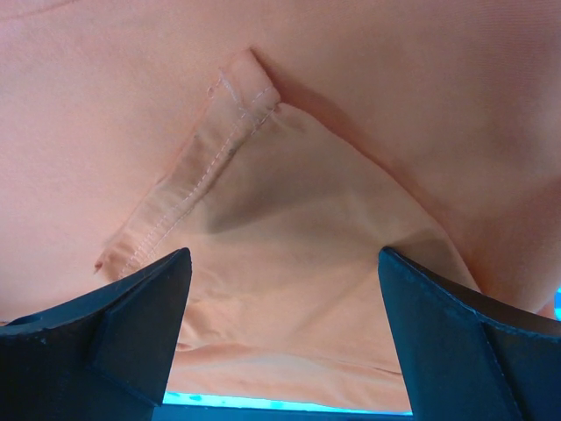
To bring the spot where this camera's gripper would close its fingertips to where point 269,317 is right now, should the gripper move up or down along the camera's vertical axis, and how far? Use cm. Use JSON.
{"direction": "down", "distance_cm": 4.3}

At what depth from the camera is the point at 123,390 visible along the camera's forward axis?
0.288 feet

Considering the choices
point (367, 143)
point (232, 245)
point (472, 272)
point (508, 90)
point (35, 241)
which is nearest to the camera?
point (508, 90)

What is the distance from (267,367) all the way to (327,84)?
21.0cm

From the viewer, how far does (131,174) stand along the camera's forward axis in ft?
0.50

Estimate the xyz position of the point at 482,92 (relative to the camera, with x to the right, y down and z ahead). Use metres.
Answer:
(0.057, -0.036, 0.099)

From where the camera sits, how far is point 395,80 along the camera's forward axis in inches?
4.04

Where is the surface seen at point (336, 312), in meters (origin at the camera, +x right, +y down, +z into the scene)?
(0.026, 0.052, 0.187)

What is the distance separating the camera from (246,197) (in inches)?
5.70

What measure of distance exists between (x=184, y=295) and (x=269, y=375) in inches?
5.92

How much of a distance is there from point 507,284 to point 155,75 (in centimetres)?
15.5

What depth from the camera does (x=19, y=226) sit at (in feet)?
0.65

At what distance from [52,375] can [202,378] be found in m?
0.26

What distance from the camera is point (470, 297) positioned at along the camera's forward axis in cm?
9.0

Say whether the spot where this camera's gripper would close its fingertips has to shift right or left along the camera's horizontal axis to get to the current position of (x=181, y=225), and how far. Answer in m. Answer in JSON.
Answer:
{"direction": "left", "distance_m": 0.050}

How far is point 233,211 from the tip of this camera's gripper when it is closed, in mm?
30

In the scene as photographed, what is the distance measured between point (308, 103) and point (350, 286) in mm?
94

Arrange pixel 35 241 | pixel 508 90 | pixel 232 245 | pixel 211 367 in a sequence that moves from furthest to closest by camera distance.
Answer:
pixel 211 367, pixel 35 241, pixel 232 245, pixel 508 90

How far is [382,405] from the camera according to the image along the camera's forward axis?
23.5 cm

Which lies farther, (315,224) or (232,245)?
(232,245)

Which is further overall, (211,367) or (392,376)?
(211,367)

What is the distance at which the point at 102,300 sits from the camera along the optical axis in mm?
88

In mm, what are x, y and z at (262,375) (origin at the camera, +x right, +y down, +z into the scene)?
(-19, 122, 261)

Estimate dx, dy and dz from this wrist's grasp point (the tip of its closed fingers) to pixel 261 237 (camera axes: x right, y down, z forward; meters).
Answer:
(-0.011, -0.008, 0.010)

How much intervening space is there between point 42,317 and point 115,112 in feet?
0.28

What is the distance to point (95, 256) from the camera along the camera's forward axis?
0.662ft
